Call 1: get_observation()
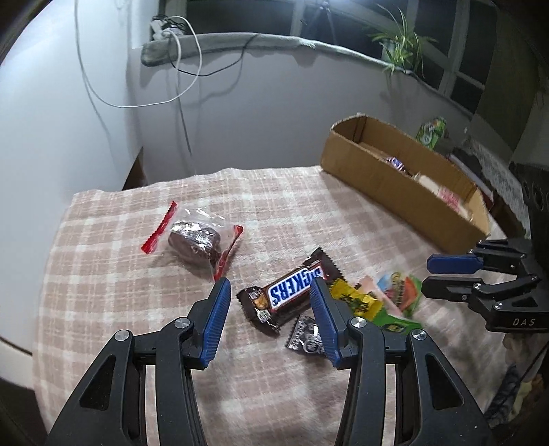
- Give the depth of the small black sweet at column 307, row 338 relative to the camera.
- About 135 millimeters from the camera.
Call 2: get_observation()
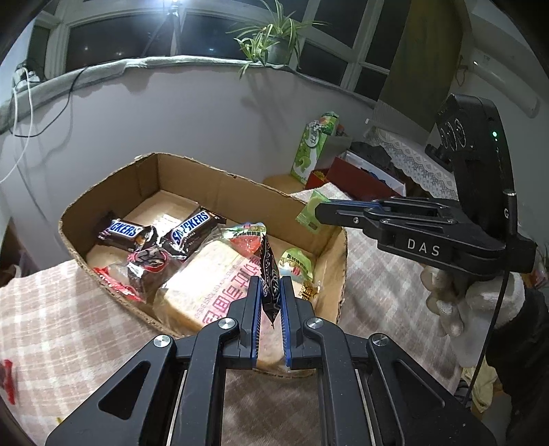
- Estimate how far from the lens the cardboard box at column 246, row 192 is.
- About 235 millimeters from the camera.
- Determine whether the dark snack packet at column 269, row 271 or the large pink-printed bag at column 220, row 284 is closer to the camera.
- It looks like the dark snack packet is nearer.
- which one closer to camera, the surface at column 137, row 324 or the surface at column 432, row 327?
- The surface at column 137, row 324.
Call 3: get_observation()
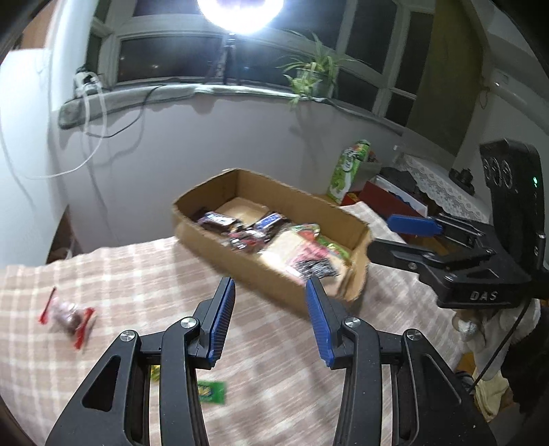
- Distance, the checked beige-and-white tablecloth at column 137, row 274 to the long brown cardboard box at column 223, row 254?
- The distance is about 123 millimeters.
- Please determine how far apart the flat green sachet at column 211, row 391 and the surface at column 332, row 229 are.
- ~293 millimeters
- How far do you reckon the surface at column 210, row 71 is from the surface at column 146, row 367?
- Best guess: 734 millimeters.
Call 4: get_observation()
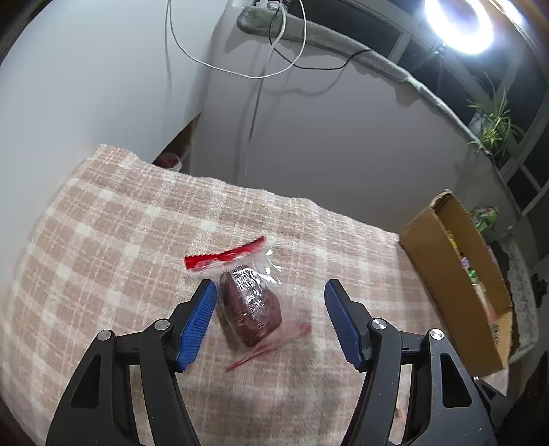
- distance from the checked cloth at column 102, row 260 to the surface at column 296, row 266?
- They're about 146 millimeters apart.
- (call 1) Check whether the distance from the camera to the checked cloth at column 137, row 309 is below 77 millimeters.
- no
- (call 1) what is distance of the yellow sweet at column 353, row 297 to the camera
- Around 149 millimeters.
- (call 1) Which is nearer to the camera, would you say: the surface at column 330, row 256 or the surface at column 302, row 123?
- Going with the surface at column 330, row 256.
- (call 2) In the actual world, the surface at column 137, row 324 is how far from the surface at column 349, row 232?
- They're about 298 millimeters apart.
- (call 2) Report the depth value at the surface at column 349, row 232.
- Somewhere near 308 millimeters.
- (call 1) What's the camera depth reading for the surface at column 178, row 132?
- The depth is 543 millimeters.
